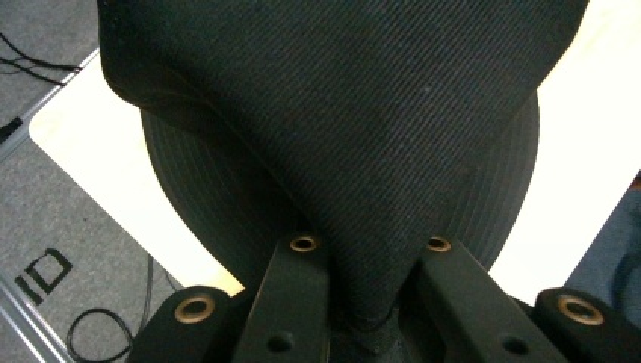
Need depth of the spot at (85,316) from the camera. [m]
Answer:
around 0.973 metres
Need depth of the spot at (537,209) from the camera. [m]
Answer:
around 0.350 metres
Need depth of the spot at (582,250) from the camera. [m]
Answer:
around 0.336 metres
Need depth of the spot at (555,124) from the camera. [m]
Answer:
around 0.368 metres
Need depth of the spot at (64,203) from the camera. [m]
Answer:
around 1.060 metres
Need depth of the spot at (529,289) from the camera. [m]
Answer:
around 0.333 metres
